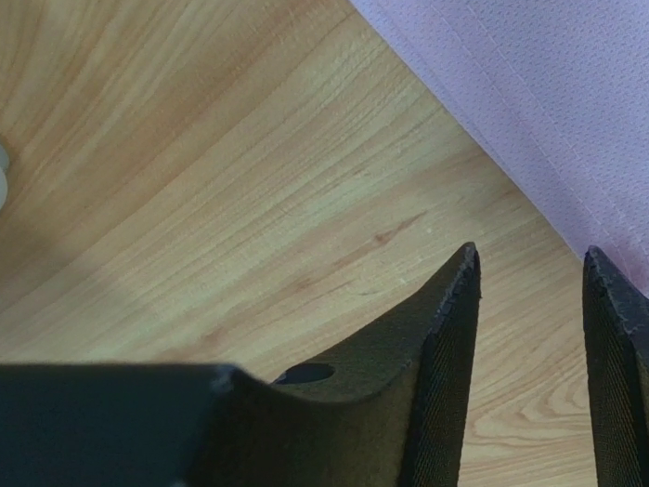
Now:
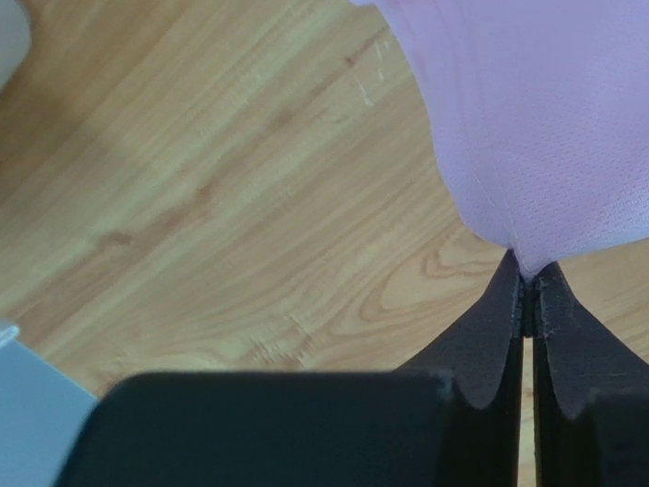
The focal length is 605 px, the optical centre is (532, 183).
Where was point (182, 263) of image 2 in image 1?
hidden
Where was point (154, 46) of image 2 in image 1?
[151, 198]
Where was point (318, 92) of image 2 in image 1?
[343, 264]
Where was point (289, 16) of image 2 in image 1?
[309, 187]
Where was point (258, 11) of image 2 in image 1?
[273, 178]
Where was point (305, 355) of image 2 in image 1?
out of view
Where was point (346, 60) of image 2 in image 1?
[377, 238]
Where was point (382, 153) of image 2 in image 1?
hidden
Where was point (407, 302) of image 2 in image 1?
hidden
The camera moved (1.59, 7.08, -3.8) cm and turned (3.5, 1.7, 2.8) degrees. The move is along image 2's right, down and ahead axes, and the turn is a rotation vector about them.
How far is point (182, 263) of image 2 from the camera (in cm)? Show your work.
Same point in image 1: hidden, so can't triangulate
Depth by eye: about 26.8 cm
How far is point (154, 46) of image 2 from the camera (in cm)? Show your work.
Same point in image 1: (151, 198)
Lens distortion: small
Corrected for the turn = (151, 198) rotated by (-3.5, -1.7, -2.8) degrees = (126, 255)
Disparity in y = 255 - 46 = 209 px
Pixels from centre = 255 - 183 = 72 px
Depth = (focal length * move down - pixels from centre * move ahead) / disparity = (605 * 7.08 - 72 * (-3.8)) / 209 = (4283.4 - (-273.6)) / 209 = 4557 / 209 = 21.8 cm
